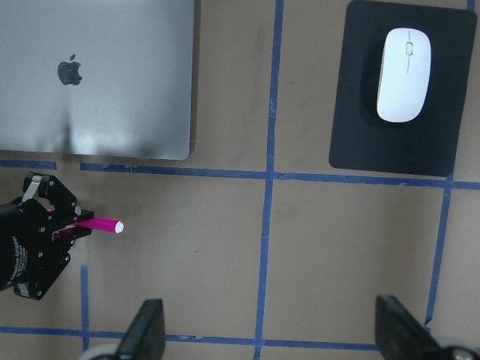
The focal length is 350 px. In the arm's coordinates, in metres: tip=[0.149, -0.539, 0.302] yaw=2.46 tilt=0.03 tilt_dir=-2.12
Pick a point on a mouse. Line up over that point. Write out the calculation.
Mouse: pixel (407, 50)
Going straight down, the gripper lands at: (252, 204)
Offset right in the picture ≈ 0.189 m
Offset up in the picture ≈ 0.187 m
Picture right, in the arm's axes = (cos(yaw), sin(yaw)) = (cos(2.46), sin(2.46)) = (-0.777, 0.630)
Picture up, in the arm's axes = (-sin(yaw), cos(yaw)) = (-0.630, -0.777)
Move = offset right × picture right + offset up × picture up = 0.189 × (-0.777, 0.630) + 0.187 × (-0.630, -0.777) = (-0.265, -0.026) m
Target = tip + move = (0.149, -0.539) + (-0.265, -0.026) = (-0.116, -0.565) m
Distance to move = √((-0.265)² + (-0.026)²) = 0.266 m
Lined up already (within 0.02 m)? 0.266 ≥ 0.02, so no
